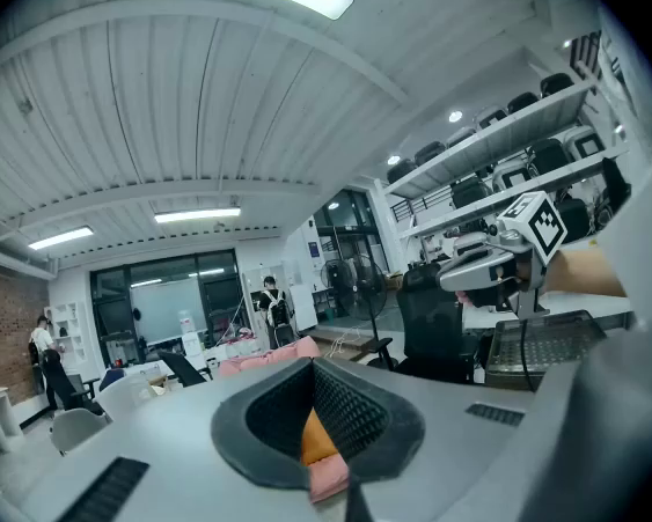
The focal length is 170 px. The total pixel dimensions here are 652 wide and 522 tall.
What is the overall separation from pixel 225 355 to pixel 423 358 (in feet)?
11.581

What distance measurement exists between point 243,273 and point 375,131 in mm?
3393

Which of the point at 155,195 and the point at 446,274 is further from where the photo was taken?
the point at 155,195

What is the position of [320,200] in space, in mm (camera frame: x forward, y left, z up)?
(3156, 98, 1116)

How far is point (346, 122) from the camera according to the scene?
1.785 meters

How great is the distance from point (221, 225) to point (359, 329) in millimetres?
2929

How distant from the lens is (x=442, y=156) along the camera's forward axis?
3.534 feet

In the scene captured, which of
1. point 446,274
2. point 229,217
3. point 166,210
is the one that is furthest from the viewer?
point 229,217

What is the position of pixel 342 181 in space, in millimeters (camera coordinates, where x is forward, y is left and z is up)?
(2595, -261, 1235)

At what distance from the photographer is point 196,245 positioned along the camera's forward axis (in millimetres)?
3275

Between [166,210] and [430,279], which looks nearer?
[430,279]

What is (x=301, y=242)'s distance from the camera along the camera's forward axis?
4849 millimetres

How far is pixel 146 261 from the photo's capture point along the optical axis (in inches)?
106.80

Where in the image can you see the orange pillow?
(317,439)

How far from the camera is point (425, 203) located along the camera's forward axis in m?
6.309

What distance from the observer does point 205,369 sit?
129.1 cm

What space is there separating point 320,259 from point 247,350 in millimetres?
3070

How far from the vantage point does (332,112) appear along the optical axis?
1.612 meters
